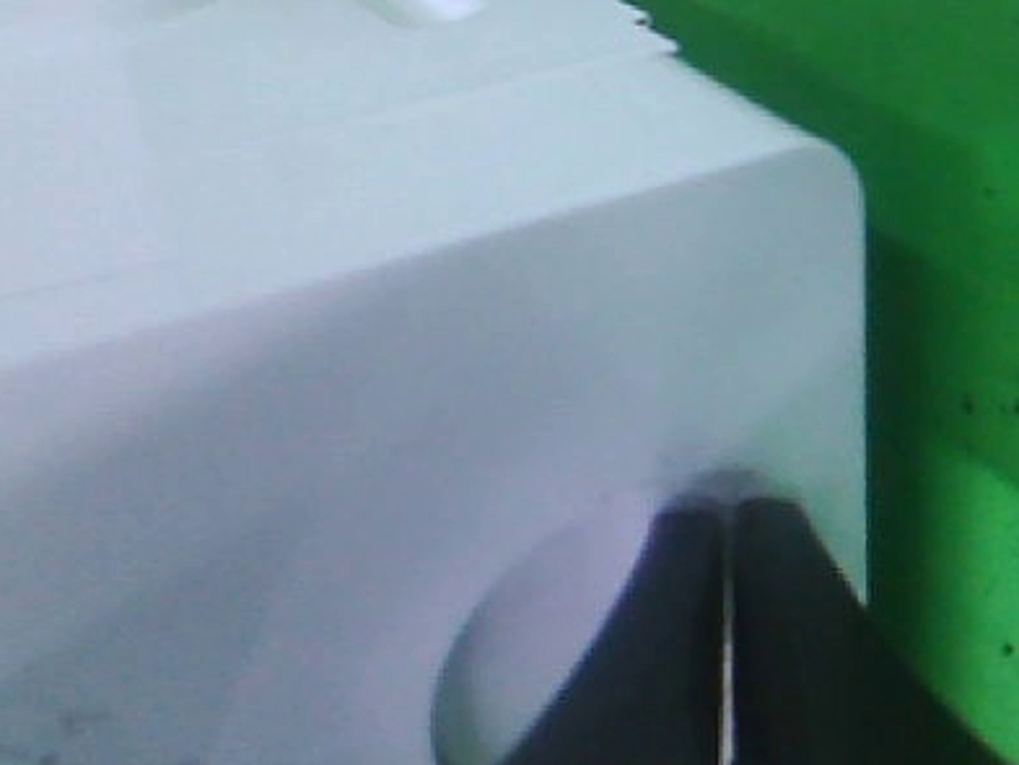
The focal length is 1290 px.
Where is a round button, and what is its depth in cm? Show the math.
Position in the image: (530, 665)
Edges: (440, 763), (625, 493)
Size in pixels = sqrt((625 - 440)^2 + (763 - 493)^2) = 327 px
True size: about 2.7 cm
Depth = focal length * true size / size in pixels = 1290 * 2.7 / 327 = 10.7 cm
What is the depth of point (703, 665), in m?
0.090
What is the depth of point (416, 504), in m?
0.100
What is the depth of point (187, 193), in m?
0.105
